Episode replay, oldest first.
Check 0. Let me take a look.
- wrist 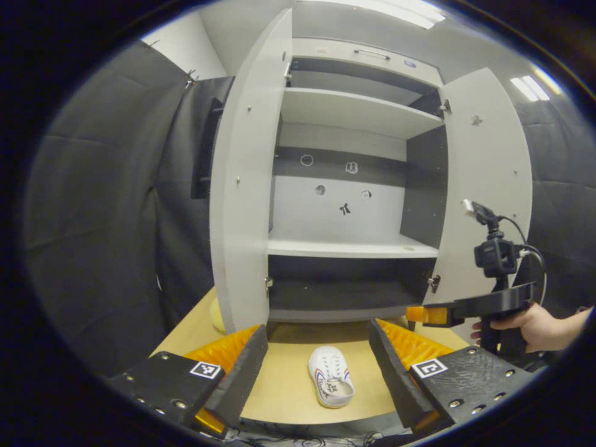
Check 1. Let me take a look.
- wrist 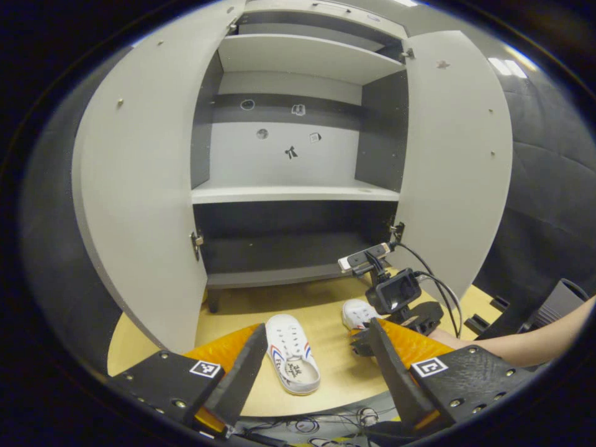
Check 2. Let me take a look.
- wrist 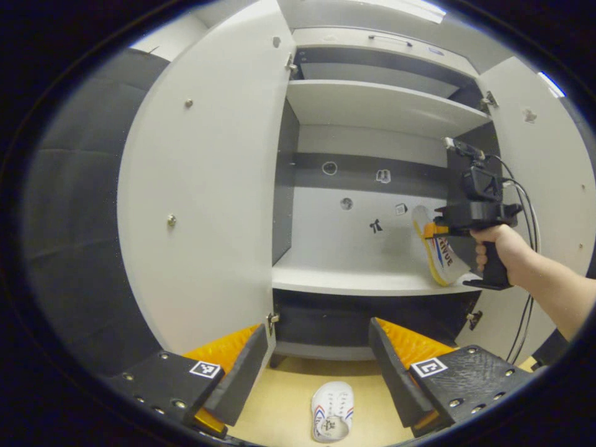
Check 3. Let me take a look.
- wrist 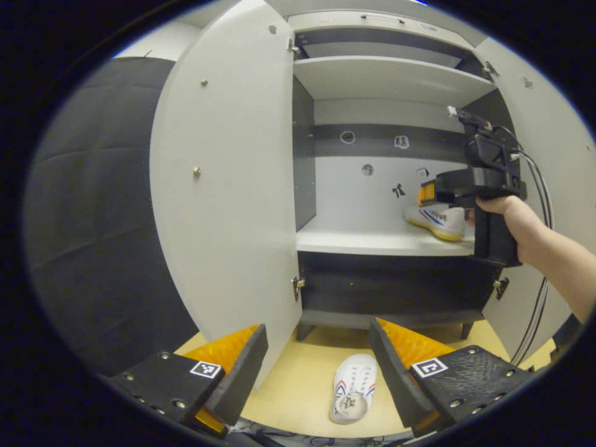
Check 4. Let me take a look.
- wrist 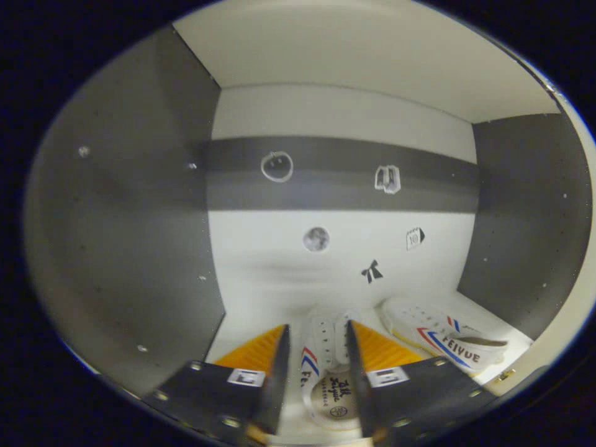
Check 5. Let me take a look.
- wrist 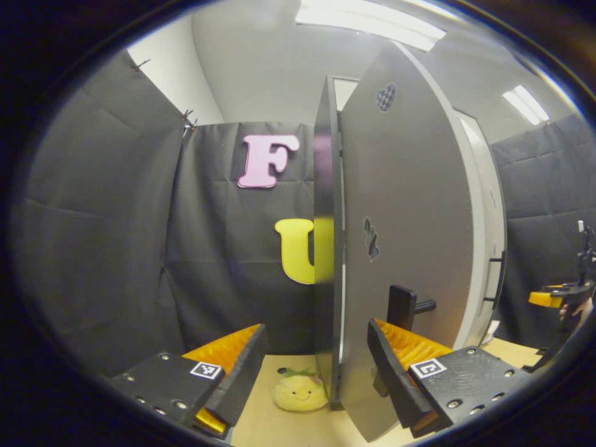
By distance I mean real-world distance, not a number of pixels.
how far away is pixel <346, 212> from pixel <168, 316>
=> 95.0 cm.
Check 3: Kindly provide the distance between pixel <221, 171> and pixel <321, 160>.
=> 42.1 cm.
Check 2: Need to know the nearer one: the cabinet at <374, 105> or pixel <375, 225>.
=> The cabinet at <374, 105>.
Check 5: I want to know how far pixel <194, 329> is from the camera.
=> 77.7 cm.
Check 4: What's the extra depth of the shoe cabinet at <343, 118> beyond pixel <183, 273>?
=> 5.1 cm.
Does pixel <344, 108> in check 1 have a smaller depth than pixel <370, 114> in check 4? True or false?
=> False.
